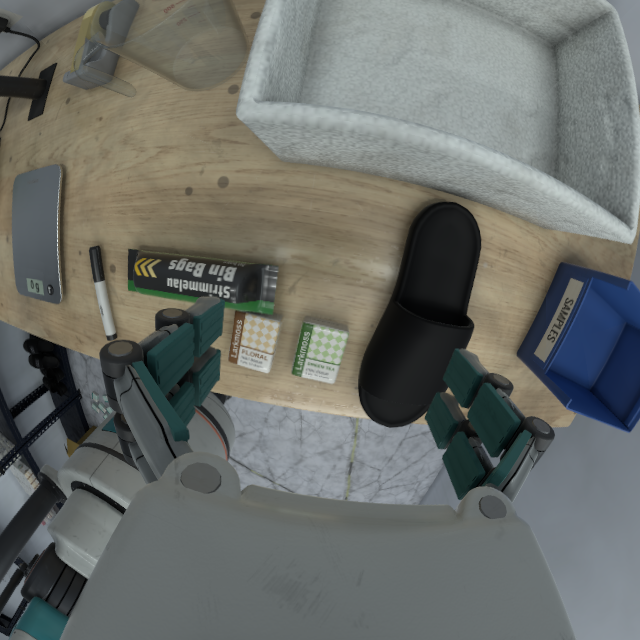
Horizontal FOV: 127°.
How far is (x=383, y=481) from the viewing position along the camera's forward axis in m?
1.57

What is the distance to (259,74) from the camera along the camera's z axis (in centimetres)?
12.4

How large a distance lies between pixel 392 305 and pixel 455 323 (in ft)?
0.26

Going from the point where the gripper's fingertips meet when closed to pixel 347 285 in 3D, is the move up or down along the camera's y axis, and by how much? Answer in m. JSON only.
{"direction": "up", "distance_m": 0.061}

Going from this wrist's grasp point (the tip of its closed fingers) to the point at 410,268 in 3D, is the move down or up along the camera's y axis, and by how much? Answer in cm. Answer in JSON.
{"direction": "up", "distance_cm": 7.5}

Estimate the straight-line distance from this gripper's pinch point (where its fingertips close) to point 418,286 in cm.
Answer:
17.7

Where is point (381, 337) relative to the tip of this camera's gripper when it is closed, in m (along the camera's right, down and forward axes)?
(0.055, -0.006, 0.142)

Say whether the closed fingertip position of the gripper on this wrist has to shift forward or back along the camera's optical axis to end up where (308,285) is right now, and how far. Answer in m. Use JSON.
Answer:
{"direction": "forward", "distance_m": 0.166}

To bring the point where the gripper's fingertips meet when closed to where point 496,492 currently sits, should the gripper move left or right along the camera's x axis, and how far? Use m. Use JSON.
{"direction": "right", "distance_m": 0.035}

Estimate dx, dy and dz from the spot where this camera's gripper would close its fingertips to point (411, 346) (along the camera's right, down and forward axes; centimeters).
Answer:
(7.7, 0.1, 11.0)

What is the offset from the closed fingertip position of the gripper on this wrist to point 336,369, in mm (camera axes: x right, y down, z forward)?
(11, 31, 170)

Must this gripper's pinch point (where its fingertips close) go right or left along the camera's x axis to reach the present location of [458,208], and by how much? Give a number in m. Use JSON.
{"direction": "right", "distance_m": 0.130}

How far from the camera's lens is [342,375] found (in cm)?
34.8

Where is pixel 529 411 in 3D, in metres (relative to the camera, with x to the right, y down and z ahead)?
(0.334, 0.146, 0.358)

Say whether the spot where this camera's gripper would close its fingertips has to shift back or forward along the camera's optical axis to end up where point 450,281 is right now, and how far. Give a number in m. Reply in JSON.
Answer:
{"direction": "forward", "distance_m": 0.134}

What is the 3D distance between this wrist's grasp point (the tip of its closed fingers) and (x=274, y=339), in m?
0.17

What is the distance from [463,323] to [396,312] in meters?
0.08

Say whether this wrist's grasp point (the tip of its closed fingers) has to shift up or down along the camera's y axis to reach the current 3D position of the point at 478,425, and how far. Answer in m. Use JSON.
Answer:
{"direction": "down", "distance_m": 0.021}

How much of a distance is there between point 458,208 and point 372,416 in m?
0.25

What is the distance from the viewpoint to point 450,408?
5.31 inches
